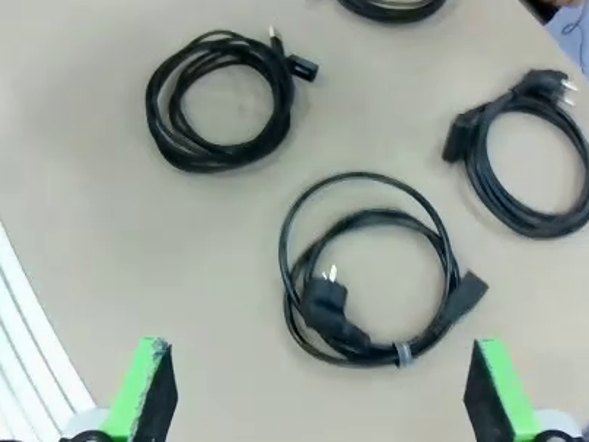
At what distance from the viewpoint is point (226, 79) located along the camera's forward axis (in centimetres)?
49.6

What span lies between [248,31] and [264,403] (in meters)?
0.356

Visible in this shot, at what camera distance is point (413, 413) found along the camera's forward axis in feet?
1.380

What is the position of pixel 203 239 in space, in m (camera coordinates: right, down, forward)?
(-0.079, 0.016, 0.453)

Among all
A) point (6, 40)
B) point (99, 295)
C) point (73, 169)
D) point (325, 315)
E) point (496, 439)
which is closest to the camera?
point (496, 439)

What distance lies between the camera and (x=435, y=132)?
0.490 m

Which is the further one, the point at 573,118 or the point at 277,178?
the point at 573,118

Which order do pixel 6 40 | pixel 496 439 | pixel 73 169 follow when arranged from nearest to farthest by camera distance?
1. pixel 496 439
2. pixel 73 169
3. pixel 6 40

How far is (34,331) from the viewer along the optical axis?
0.567 meters

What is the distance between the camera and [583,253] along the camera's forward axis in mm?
465

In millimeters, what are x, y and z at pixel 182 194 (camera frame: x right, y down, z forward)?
(-99, -23, 464)

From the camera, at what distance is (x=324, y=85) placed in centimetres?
49.8

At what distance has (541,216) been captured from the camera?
1.525 feet

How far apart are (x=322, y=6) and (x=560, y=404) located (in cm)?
46.1

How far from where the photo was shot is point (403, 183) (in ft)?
1.496

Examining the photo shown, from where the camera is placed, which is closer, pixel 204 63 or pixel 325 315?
pixel 325 315

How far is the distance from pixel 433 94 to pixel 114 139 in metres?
0.313

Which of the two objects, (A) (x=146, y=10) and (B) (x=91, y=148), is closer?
(B) (x=91, y=148)

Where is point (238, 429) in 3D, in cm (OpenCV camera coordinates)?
(-4.7, 17.2, 41.1)

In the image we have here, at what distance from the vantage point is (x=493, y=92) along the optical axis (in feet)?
1.658

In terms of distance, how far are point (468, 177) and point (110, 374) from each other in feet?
1.210

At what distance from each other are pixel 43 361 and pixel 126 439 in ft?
1.780

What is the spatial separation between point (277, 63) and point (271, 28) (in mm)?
49
